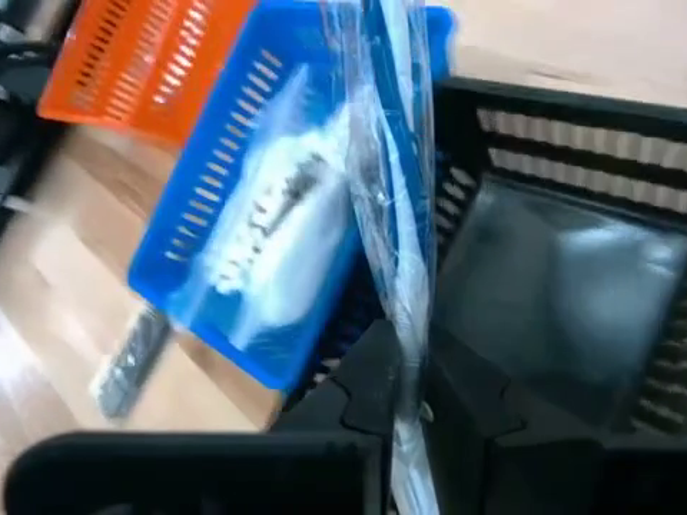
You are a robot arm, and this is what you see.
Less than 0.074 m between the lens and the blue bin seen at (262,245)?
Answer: no
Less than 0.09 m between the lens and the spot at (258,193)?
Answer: no
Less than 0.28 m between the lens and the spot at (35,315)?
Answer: no
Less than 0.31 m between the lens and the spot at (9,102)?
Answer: no
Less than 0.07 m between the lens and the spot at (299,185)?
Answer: no
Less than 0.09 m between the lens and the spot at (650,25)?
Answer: no
